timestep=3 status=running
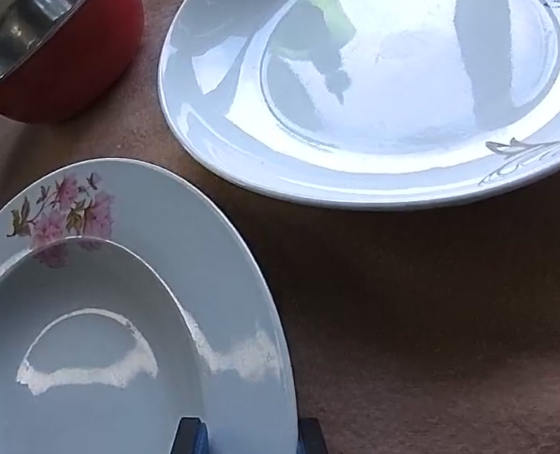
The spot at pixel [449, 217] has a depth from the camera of 13.9cm.
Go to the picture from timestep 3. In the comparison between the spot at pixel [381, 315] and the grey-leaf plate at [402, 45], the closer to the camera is the spot at pixel [381, 315].
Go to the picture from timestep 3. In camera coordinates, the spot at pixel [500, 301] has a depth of 12.4cm.
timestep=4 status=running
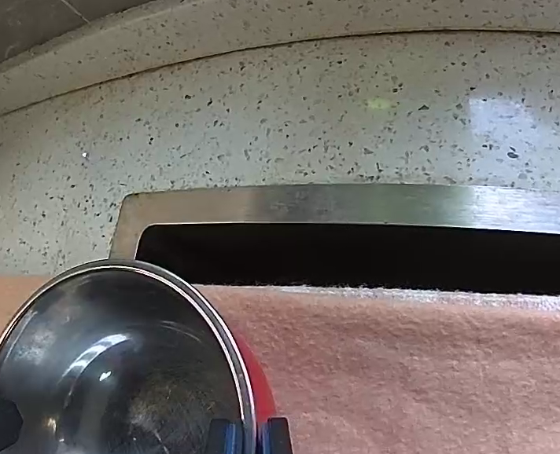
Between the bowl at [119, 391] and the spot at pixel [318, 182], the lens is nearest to the bowl at [119, 391].
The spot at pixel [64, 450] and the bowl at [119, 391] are 3.2cm apart.
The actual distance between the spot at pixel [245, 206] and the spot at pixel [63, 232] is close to 13.1cm.
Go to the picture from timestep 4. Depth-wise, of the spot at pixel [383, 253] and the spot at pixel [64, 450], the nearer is the spot at pixel [64, 450].
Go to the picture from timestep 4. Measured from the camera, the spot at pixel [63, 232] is 28.9cm away.
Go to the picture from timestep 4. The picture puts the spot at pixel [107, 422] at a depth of 15.6cm.
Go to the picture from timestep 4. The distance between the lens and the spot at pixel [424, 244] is 19.9cm.
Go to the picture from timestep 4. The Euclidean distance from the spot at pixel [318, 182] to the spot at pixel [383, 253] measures 4.8cm.
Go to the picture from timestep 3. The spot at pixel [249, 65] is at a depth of 18.9cm.
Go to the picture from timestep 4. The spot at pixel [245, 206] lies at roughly 23.8cm from the camera.
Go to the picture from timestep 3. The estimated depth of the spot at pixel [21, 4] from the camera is 25.2cm.
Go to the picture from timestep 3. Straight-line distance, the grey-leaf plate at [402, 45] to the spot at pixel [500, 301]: 10.2cm.
